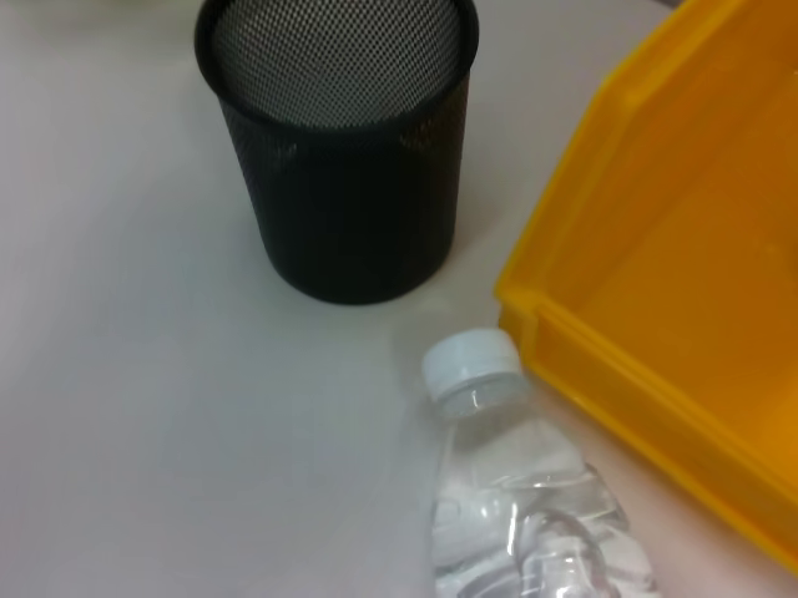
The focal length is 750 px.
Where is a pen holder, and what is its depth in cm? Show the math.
Position in the image: (342, 187)
Edges: (236, 152), (461, 152)
Size in pixels = 461 - 236 = 225 px
True size ≈ 7.3 cm
Distance = focal length × true size / size in pixels = 750 × 7.3 / 225 = 24.3 cm
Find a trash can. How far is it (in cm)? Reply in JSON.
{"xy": [673, 275], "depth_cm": 29.6}
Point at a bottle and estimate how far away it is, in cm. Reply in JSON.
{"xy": [535, 516], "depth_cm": 23.5}
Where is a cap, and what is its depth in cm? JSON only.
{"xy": [473, 368], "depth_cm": 23.4}
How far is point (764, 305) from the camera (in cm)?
28.9
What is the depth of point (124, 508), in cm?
25.6
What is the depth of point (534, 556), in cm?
22.7
